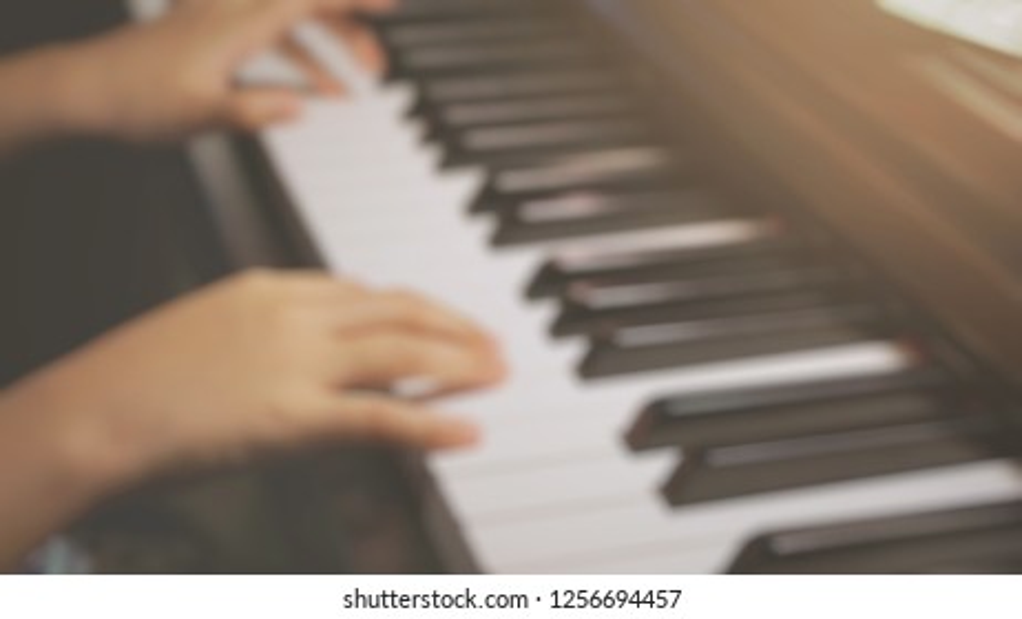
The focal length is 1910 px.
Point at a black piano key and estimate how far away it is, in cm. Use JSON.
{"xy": [832, 458], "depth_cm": 49.8}
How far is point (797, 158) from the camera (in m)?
0.573
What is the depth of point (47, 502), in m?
0.557
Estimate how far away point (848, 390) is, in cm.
51.2
